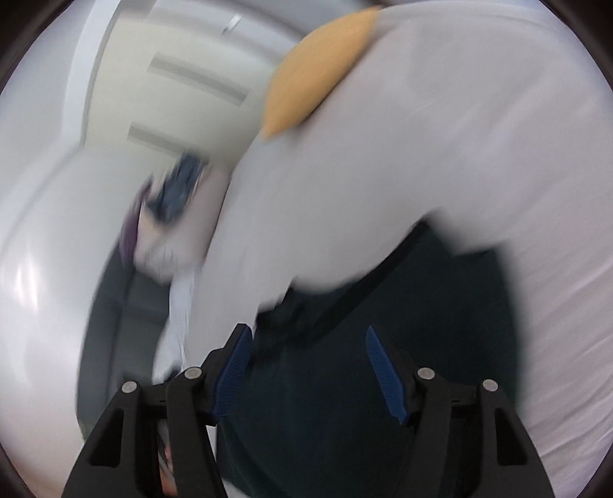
I'm trying to figure out if the point at (492, 253) or the point at (308, 256) is closer to the camera. Which? Looks like the point at (492, 253).
Under 40 cm from the camera, the point at (284, 160)? no
For the point at (391, 171) and the point at (141, 196), whose distance to the camera is larger? It's the point at (141, 196).
Estimate the camera's range to the point at (333, 214). I need it in cm. Maybe 30.2 cm.
How much distance lies between the point at (308, 256) and the point at (141, 196), point to point (cm)? Best guess: 124.1 cm.
what's the real distance the point at (447, 200) to the point at (333, 214)
I need it in cm. About 15.9 cm.
How much distance separates the camera from the point at (447, 200) (cm)? Roughly 16.5 cm from the viewpoint.
